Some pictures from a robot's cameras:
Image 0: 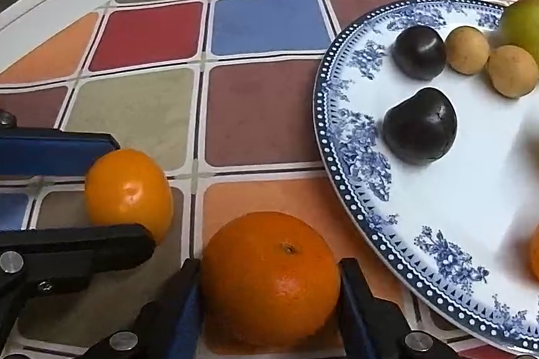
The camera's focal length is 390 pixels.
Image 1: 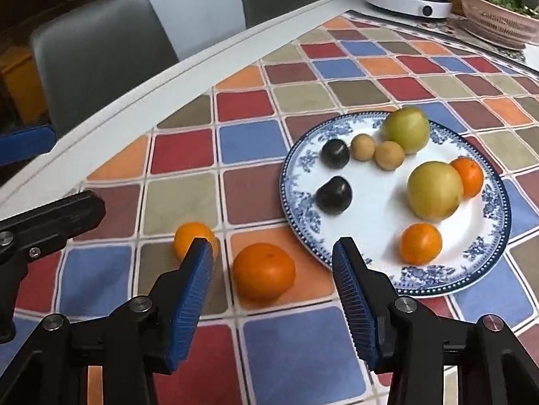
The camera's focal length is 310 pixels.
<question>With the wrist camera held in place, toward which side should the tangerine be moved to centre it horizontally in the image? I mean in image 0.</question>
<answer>right</answer>
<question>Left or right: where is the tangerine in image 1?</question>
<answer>right</answer>
